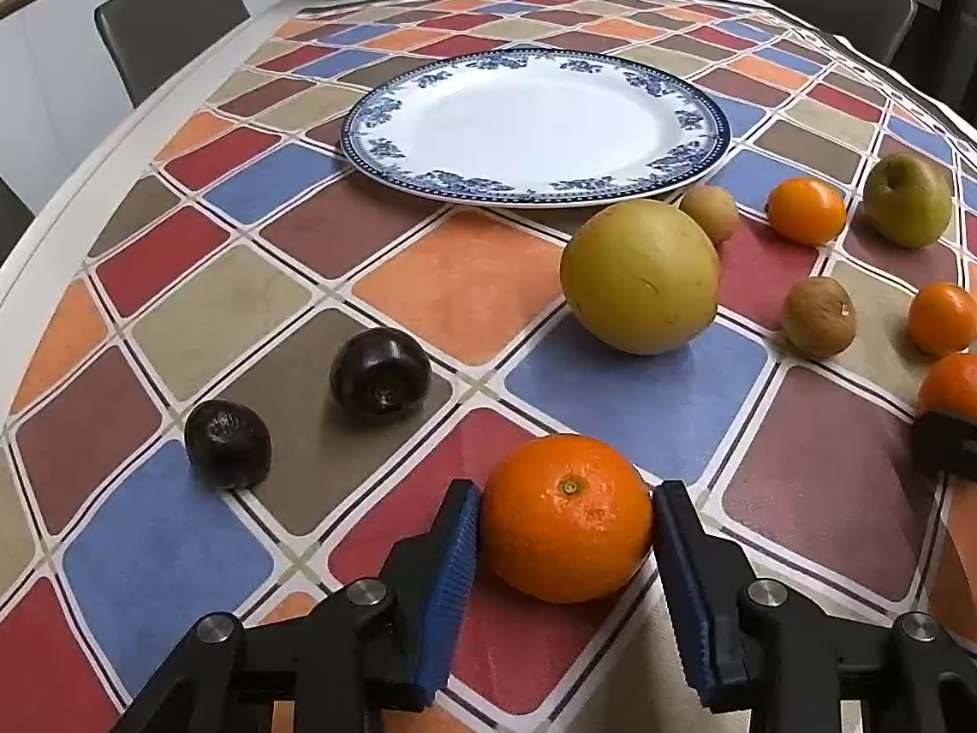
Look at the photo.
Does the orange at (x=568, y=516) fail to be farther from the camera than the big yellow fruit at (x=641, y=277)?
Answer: yes
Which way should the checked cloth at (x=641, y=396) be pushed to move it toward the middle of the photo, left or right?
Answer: left
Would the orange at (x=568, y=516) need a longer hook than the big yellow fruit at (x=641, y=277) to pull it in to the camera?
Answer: no
